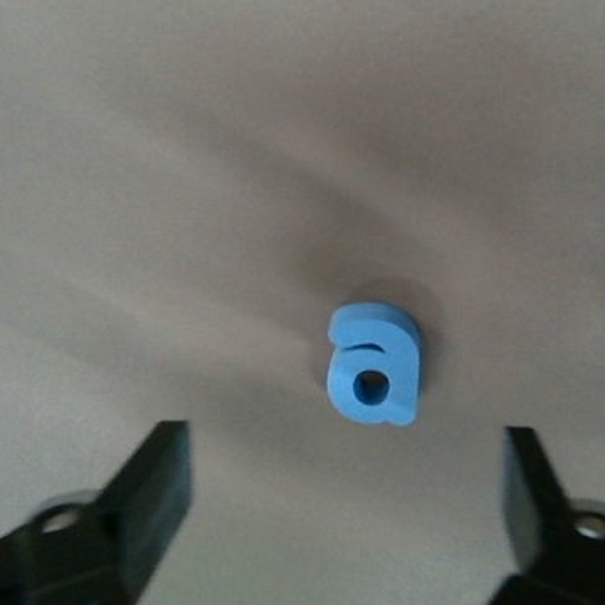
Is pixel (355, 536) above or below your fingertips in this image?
Below.
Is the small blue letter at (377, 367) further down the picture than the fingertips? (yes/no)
No.
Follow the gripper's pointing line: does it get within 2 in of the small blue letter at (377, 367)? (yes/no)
Yes.
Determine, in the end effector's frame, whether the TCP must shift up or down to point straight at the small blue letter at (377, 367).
Up.
